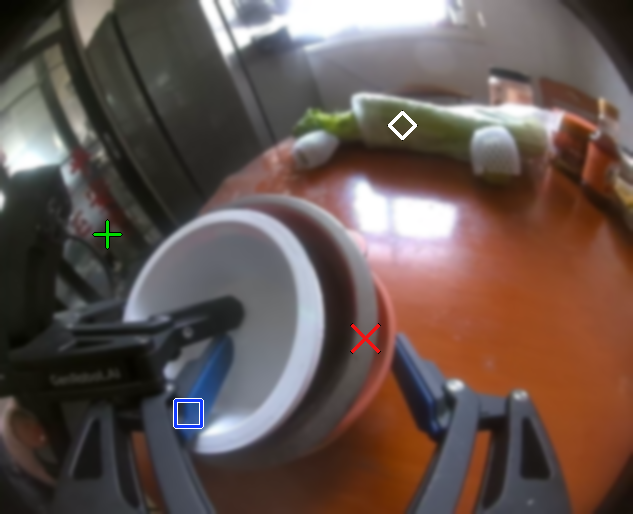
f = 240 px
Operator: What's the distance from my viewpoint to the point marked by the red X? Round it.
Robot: approximately 8 cm
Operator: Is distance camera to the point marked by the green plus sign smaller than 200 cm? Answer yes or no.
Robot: yes
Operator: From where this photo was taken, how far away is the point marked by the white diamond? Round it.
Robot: approximately 27 cm
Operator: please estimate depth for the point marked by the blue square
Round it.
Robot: approximately 6 cm
